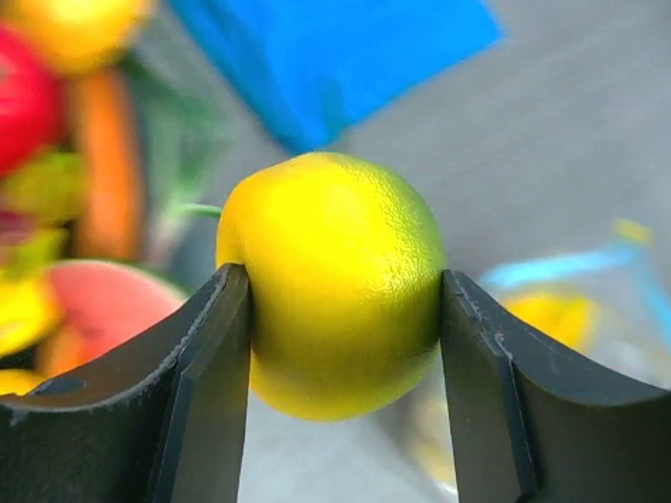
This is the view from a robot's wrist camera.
**Question:** the yellow fruit @ (x=335, y=238), width
Tell me briefly.
**Answer:** About 0.049m across.

**Question:** How far away from the viewer does the yellow fruit @ (x=335, y=238) sit? Answer in a sentence.
**Answer:** The depth is 0.129m.

**Question:** Estimate how far from the lens the watermelon slice @ (x=110, y=299) is. Answer in a sentence.
**Answer:** The watermelon slice @ (x=110, y=299) sits about 0.289m away.

